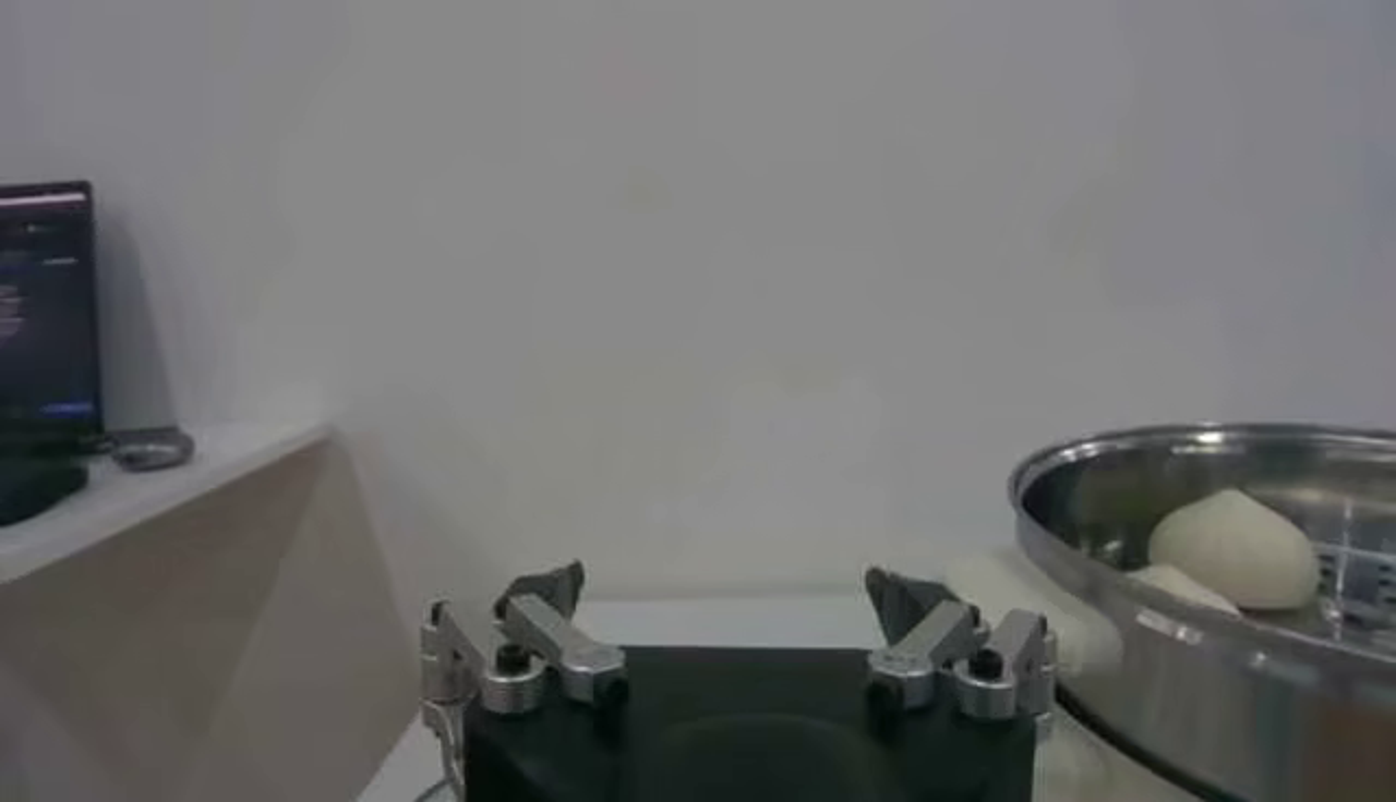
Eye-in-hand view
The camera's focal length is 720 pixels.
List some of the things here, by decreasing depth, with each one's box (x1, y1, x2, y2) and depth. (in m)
- gray computer mouse: [109, 427, 196, 473]; 0.601 m
- white steamed bun: [1150, 488, 1320, 610]; 0.380 m
- stainless steel steamer pot: [1010, 425, 1396, 802]; 0.220 m

